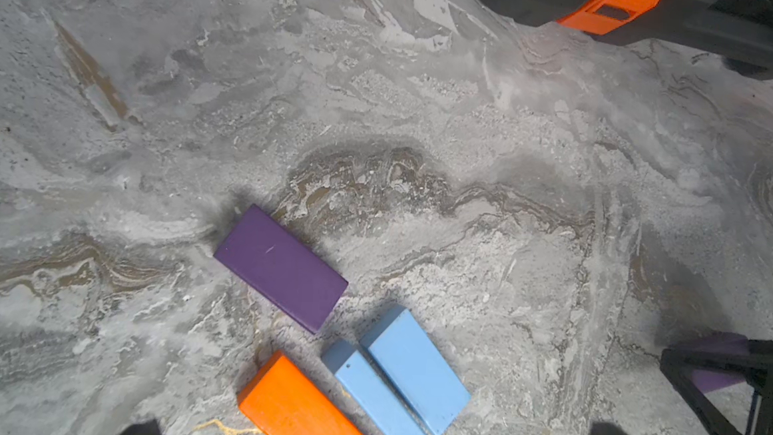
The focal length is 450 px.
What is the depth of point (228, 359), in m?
0.213
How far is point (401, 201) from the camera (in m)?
0.252
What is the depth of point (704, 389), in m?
0.299
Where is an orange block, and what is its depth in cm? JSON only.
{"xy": [283, 401], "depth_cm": 20.6}
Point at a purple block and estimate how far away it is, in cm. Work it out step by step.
Location: (270, 260)
Opposite edges: (233, 230), (333, 308)
Apparent size = sqrt((333 - 233)^2 + (308 - 230)^2) = 127 px
Physical size ≈ 5.8 cm
Distance from the camera = focal length * physical size / apparent size = 450 * 5.8 / 127 = 20.6 cm
